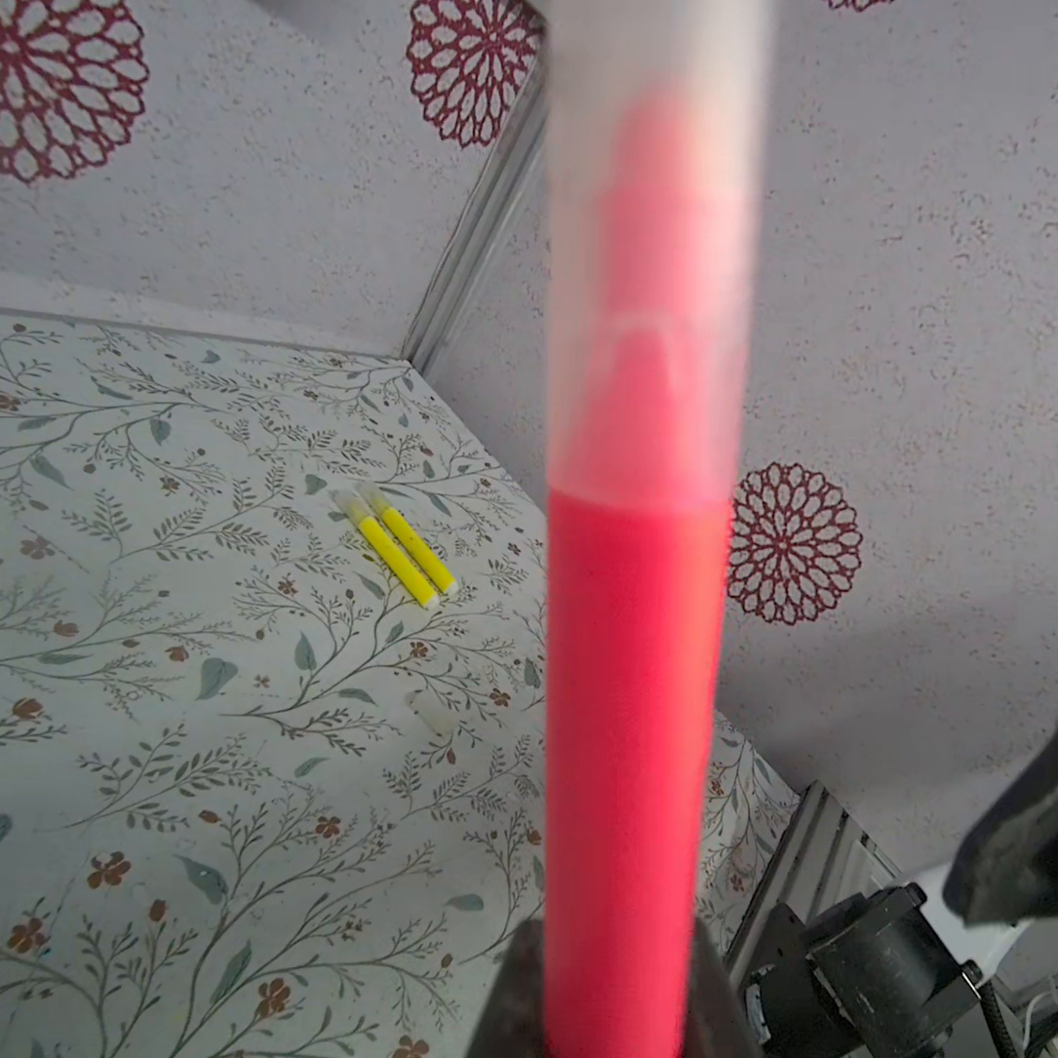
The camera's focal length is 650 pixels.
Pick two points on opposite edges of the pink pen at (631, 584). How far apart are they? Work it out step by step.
Actual size ~ 1.4 cm
Edges: (549, 584), (724, 585)
Size in the image = sqrt((724 - 549)**2 + (585 - 584)**2) = 175 px
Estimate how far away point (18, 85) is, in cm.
46.3
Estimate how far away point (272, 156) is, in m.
0.618
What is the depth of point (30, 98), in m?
0.473
